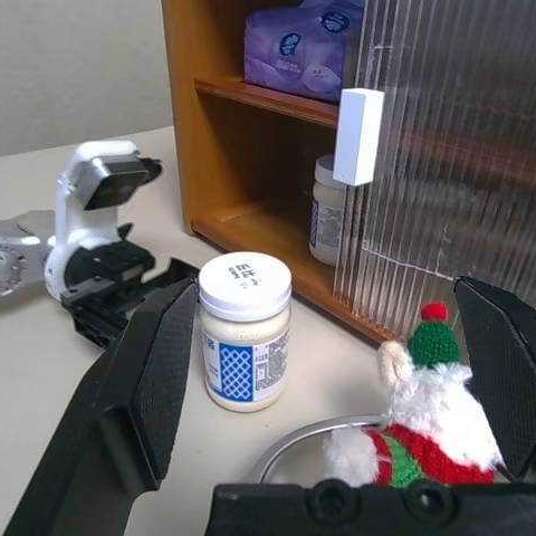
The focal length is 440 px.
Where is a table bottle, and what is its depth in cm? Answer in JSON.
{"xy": [243, 329], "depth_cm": 24.5}
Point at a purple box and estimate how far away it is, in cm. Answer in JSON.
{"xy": [298, 44], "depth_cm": 33.4}
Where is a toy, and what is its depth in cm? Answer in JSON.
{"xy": [431, 413], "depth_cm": 18.6}
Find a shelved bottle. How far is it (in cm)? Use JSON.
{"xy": [326, 212], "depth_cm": 36.0}
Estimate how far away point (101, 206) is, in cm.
30.1
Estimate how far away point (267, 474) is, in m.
0.212
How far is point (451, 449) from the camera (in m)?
0.179
